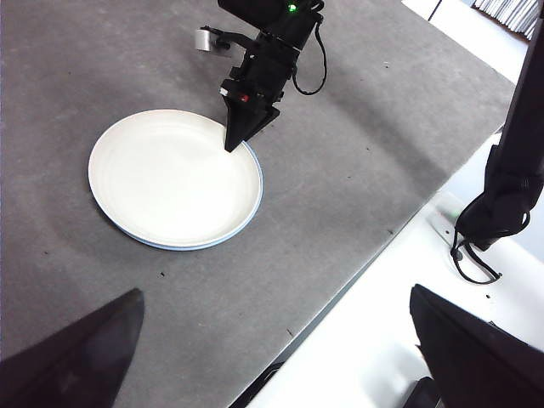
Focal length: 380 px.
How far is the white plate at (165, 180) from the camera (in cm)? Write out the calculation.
Actual size ~ 21.5 cm
Edges: (96, 144), (252, 216)
Size in pixels = sqrt((252 - 96)**2 + (216 - 144)**2) = 172 px
Depth = focal length * actual size / size in pixels = 380 * 21.5 / 172 = 47.5 cm
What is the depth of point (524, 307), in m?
0.540
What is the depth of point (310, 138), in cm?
63.0
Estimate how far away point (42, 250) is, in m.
0.420
